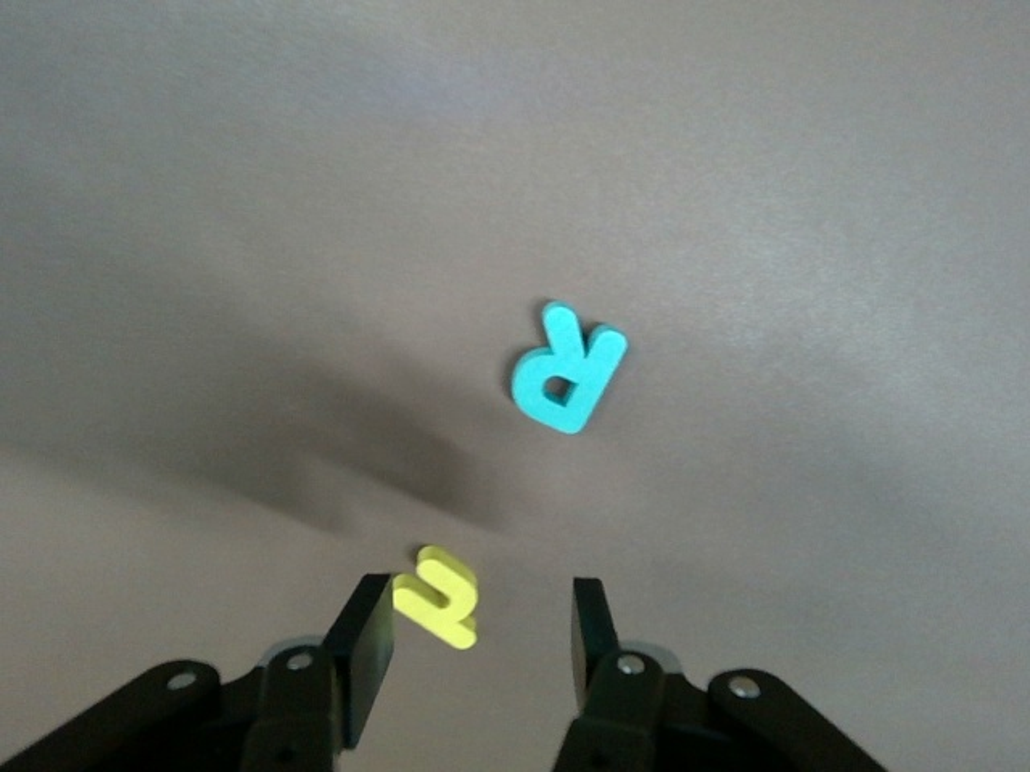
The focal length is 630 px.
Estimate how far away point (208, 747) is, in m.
0.104
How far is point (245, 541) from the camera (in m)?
0.199
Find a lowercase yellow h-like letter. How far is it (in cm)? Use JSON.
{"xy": [436, 597], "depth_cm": 20.7}
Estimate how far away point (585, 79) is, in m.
0.161
